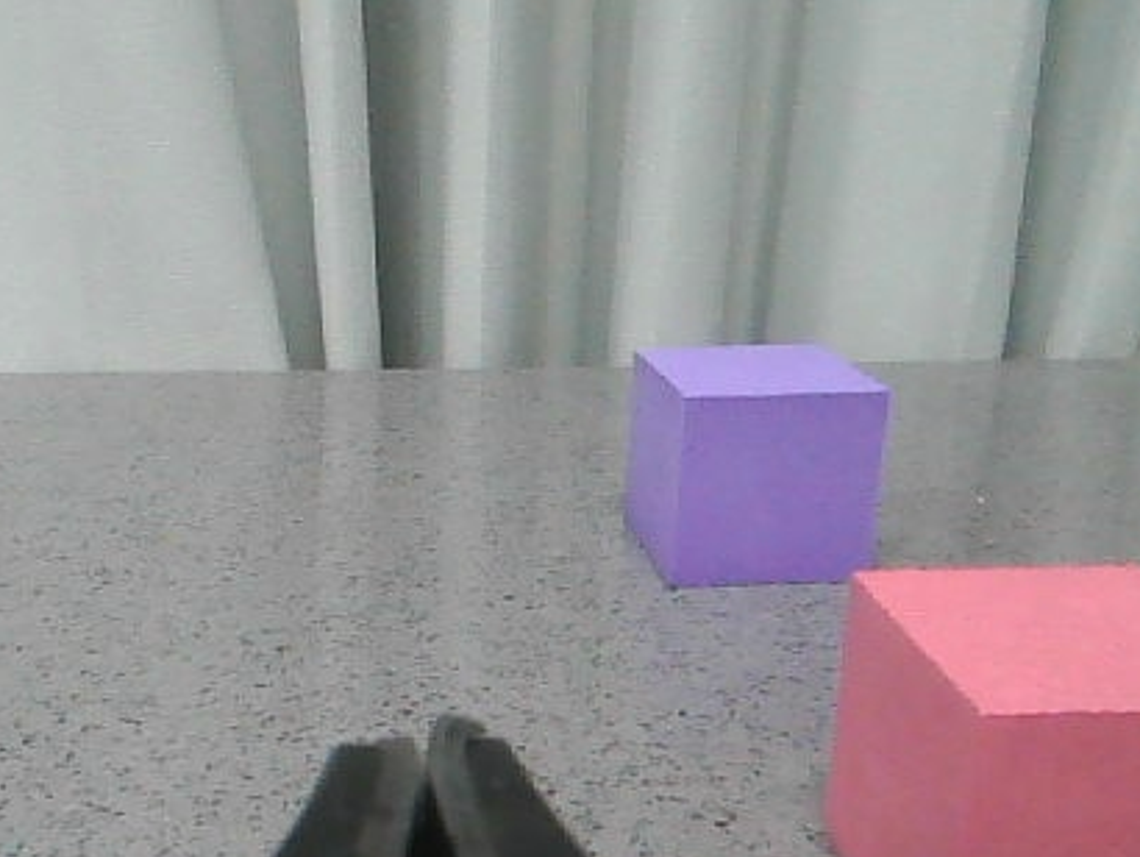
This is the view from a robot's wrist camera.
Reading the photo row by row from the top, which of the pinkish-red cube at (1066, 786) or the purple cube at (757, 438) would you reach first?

The purple cube

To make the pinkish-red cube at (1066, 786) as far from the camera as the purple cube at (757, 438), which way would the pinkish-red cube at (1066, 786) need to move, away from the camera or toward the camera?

Away from the camera

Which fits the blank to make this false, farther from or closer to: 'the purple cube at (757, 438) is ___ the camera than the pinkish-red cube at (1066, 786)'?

Closer to

